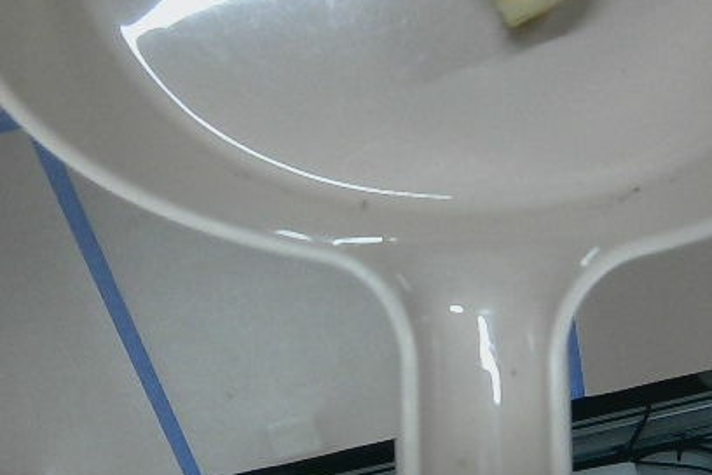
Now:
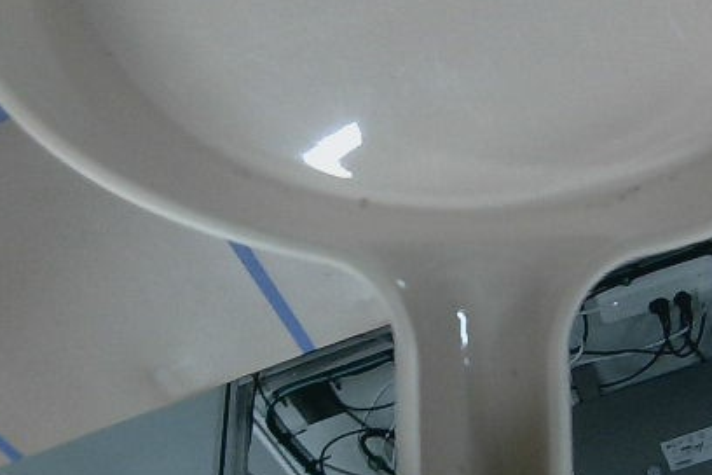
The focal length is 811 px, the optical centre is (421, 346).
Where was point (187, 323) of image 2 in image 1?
[58, 429]
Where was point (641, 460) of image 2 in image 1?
out of view
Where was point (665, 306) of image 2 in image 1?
out of view
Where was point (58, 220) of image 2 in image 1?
out of view
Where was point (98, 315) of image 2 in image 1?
out of view
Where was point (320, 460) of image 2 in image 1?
out of view
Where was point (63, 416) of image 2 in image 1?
out of view
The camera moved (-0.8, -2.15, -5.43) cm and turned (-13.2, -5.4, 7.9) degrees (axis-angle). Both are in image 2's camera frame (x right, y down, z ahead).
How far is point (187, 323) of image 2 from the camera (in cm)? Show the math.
Match in image 1: (58, 429)
Lens distortion: small
Without the rotation = (58, 429) rotated by (13.2, 5.4, -7.9) degrees = (149, 284)
Shift in y = 284 − 323 = -39 px
Pixels from centre = 284 − 346 = -62 px
Depth = (focal length × move down − pixels from centre × move ahead) / shift = (811 × (-2.15) − (-62) × (-5.43)) / (-39) = (-1743.65 − 336.66) / (-39) = -2080.31 / (-39) = 53.3 cm
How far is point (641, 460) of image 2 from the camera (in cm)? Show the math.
Match in image 1: out of view, so can't triangulate
Depth ≈ 142.3 cm
